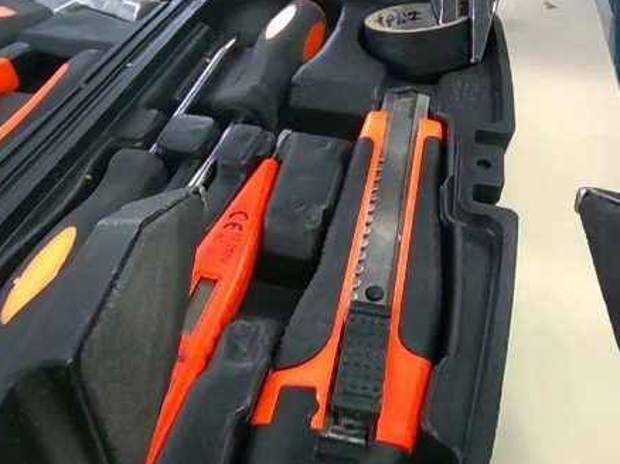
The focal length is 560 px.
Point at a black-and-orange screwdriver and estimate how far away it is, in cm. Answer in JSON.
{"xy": [343, 392], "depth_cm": 12.6}
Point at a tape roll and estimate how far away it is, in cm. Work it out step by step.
Location: (406, 36)
Edges: (366, 45), (469, 34)
Apparent span = √((469 - 366)² + (45 - 34)²) = 104 px
Real span ≈ 4.2 cm
Distance = focal length × real span / apparent span = 560 × 4.2 / 104 = 22.6 cm
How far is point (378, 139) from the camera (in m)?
0.196
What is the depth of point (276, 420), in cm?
12.5
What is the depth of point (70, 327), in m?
0.060
